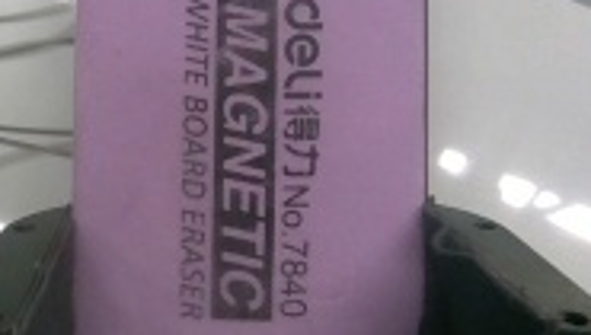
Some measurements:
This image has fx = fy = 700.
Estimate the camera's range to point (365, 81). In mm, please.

94 millimetres

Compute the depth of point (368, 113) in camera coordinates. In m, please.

0.094 metres

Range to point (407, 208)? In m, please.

0.095 metres

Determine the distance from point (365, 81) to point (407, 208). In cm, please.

1.8 centimetres

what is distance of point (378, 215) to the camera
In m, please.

0.095 metres

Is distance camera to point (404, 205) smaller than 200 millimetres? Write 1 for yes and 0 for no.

1

